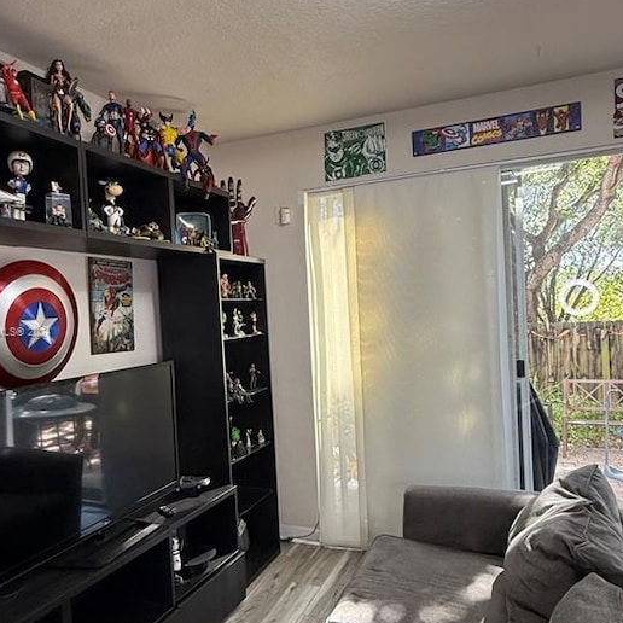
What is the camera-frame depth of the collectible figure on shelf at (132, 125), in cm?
238.7
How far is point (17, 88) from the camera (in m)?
1.84
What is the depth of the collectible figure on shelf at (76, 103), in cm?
210.4
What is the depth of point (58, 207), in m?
1.97
